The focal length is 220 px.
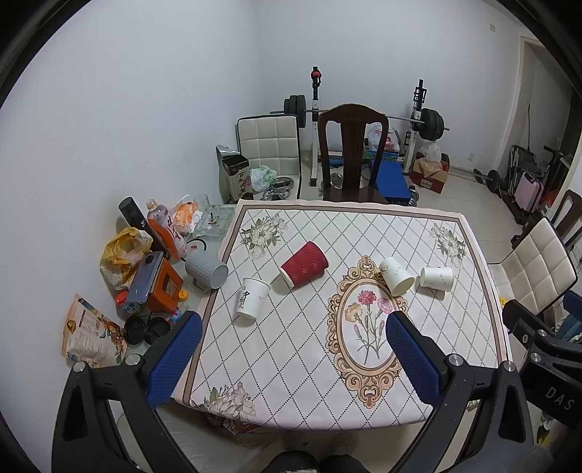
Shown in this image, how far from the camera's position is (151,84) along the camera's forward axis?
0.482 m

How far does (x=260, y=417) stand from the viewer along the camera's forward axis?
14.31 inches

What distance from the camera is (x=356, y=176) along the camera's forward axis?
1.261m

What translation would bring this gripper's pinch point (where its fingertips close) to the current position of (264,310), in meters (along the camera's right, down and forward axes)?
(-0.068, 0.124, 0.401)

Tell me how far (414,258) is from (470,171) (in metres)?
2.659

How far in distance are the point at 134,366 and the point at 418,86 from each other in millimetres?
2311

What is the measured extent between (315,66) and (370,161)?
104.5 centimetres

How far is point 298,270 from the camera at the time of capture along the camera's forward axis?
1.749 ft

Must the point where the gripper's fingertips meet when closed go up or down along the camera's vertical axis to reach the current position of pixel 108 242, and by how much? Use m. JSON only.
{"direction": "up", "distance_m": 0.047}

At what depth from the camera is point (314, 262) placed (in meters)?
0.537

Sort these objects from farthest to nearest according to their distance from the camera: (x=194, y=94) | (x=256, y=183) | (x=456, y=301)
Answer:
(x=256, y=183), (x=194, y=94), (x=456, y=301)

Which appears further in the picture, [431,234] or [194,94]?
[194,94]

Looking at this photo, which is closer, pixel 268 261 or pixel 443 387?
pixel 443 387

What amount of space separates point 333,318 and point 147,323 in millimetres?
501

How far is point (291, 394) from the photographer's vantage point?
1.300 ft

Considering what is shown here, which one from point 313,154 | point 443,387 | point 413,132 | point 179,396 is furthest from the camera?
point 313,154

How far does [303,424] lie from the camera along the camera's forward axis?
35.0 centimetres

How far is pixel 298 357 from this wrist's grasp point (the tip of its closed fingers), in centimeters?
38.4

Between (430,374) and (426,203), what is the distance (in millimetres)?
2158

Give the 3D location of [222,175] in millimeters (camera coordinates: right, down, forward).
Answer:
(-394, -394, 1156)

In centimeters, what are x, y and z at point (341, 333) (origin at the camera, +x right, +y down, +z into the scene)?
(11.1, 20.0, 48.1)

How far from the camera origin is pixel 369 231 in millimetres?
672

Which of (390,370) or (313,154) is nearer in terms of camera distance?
(390,370)

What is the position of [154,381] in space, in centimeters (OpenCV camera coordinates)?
(-5.4, 5.3, 6.3)

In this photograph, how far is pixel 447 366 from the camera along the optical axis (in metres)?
0.063

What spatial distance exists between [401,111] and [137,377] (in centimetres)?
251.3

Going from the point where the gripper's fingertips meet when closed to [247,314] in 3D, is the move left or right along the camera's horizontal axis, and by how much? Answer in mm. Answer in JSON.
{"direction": "left", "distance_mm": 103}
